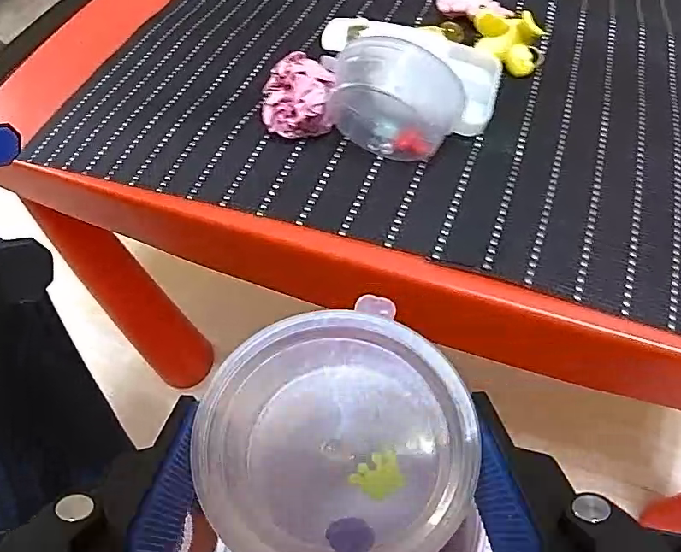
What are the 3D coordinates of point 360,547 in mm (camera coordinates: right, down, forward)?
(4, 54, 96)

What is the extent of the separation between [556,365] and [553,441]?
0.47 metres

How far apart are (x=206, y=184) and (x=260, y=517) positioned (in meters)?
0.18

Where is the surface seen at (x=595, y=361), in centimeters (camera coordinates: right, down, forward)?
(10.0, 3.3, 18.8)

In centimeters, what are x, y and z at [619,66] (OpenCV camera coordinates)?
(16.2, -12.1, 25.7)

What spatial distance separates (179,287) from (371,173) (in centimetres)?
64.3

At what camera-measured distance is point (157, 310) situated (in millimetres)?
606

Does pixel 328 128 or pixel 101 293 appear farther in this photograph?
pixel 101 293

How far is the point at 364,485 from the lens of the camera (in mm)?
102

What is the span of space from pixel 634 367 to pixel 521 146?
4.45 inches

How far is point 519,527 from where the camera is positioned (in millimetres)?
78

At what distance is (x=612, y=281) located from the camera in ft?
0.61

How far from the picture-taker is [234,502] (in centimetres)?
10.4

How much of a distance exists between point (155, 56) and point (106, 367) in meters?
0.57

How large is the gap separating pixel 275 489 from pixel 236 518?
11mm

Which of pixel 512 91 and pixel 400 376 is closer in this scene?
pixel 400 376

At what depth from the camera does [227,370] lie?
113 mm

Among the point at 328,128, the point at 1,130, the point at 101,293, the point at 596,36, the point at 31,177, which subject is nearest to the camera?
the point at 1,130

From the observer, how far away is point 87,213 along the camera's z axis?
11.48 inches

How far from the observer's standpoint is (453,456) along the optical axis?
0.10 m

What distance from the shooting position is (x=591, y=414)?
60.6 cm

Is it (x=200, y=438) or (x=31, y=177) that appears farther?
(x=31, y=177)

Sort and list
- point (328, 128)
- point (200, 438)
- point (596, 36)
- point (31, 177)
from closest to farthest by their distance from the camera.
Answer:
point (200, 438)
point (328, 128)
point (596, 36)
point (31, 177)
